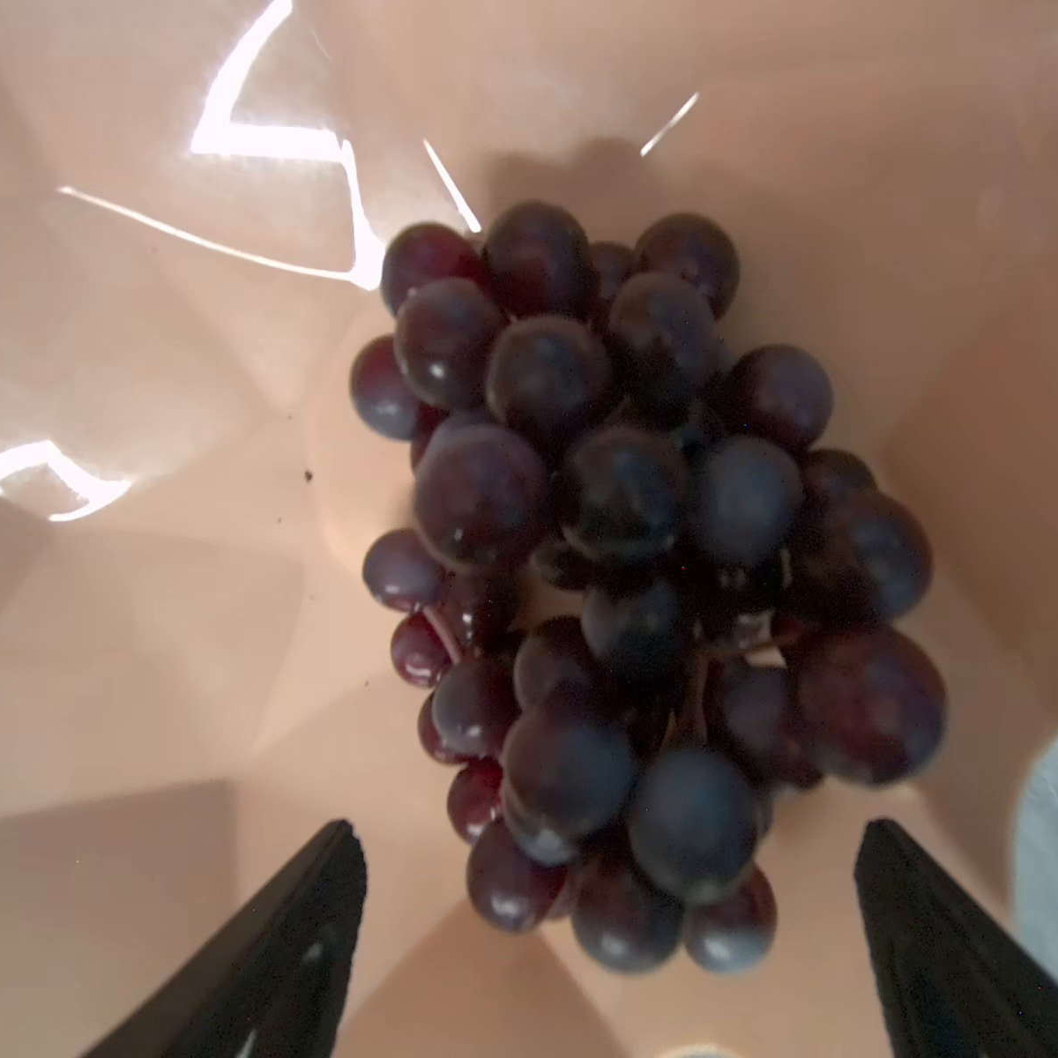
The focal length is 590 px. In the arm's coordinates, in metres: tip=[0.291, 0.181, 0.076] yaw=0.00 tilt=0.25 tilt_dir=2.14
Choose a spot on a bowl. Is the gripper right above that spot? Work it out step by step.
Bowl: at (113, 596)
Going straight down, the gripper lands at: (612, 852)
Gap right in the picture ≈ -0.122 m
Gap up in the picture ≈ 0.021 m
Picture right, in the arm's axes = (cos(yaw), sin(yaw)) = (cos(0.00), sin(0.00)) = (1.000, 0.000)
Picture up, in the arm's axes = (-sin(yaw), cos(yaw)) = (0.000, 1.000)
Move = gap right · picture right + gap up · picture up = -0.122 · (1.000, 0.000) + 0.021 · (0.000, 1.000) = (-0.122, 0.021) m
Target = tip + move = (0.291, 0.181) + (-0.122, 0.021) = (0.169, 0.202) m
Distance to move = √((-0.122)² + 0.021²) = 0.124 m
Lined up (within 0.02 m)? 0.124 ≥ 0.02, so no
